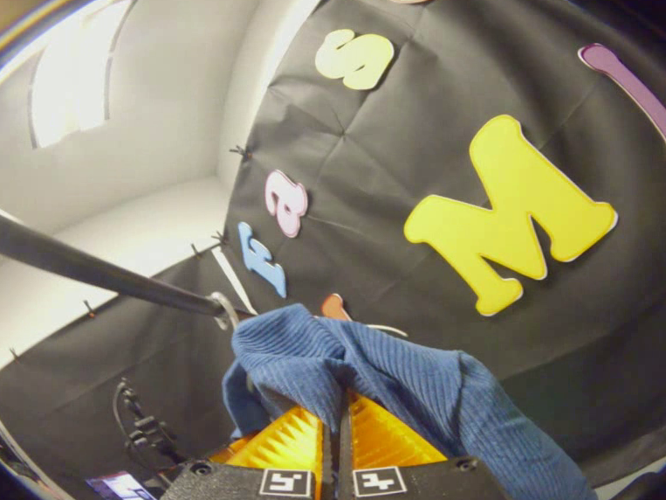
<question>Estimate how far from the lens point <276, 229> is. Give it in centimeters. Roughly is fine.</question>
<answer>100 centimeters</answer>
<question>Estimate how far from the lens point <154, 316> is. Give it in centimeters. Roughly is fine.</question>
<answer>123 centimeters</answer>
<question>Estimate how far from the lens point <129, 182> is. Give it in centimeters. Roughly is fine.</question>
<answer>183 centimeters</answer>
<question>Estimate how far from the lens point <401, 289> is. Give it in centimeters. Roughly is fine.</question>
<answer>64 centimeters</answer>
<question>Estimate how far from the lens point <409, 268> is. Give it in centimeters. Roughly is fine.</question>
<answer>61 centimeters</answer>
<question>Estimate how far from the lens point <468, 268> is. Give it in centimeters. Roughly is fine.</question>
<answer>50 centimeters</answer>
